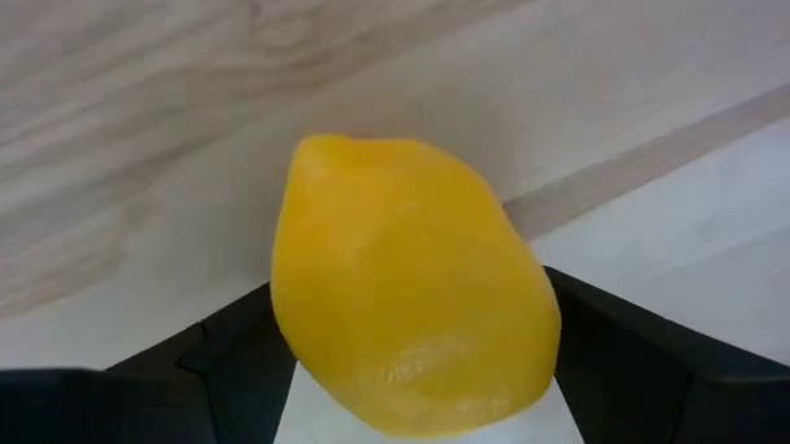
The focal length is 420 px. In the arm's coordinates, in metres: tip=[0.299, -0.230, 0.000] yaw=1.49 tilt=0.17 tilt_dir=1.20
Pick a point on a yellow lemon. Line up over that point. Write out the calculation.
Yellow lemon: pixel (415, 298)
Spot straight below the gripper: (416, 287)
Gap right in the picture ~ -0.009 m
Gap up in the picture ~ 0.018 m (measured parallel to the ground, though from here the point appears below the landing spot)
Picture right, in the arm's axes = (cos(yaw), sin(yaw)) = (cos(1.49), sin(1.49)) = (0.081, 0.997)
Picture up, in the arm's axes = (-sin(yaw), cos(yaw)) = (-0.997, 0.081)
Move = gap right * picture right + gap up * picture up = -0.009 * (0.081, 0.997) + 0.018 * (-0.997, 0.081) = (-0.019, -0.008) m
New position = tip + move = (0.299, -0.230) + (-0.019, -0.008) = (0.280, -0.238) m
Length of the move = sqrt((-0.019)**2 + (-0.008)**2) = 0.021 m
Lined up before the move (within 0.02 m)? 0.021 >= 0.02, so no
